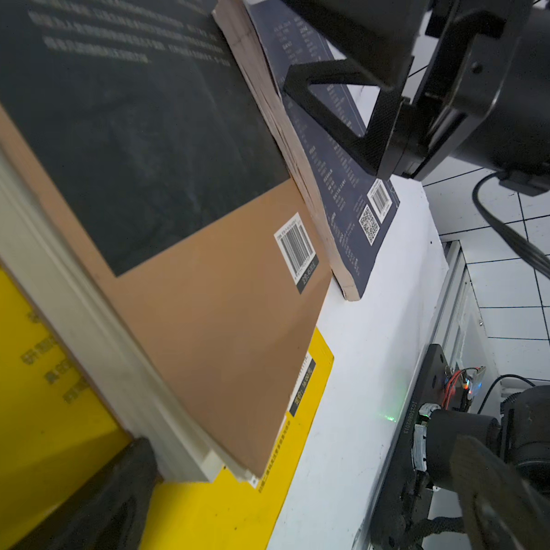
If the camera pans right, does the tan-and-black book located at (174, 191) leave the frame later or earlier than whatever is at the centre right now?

earlier

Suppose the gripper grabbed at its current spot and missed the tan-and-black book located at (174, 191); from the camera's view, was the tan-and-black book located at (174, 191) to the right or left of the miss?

left

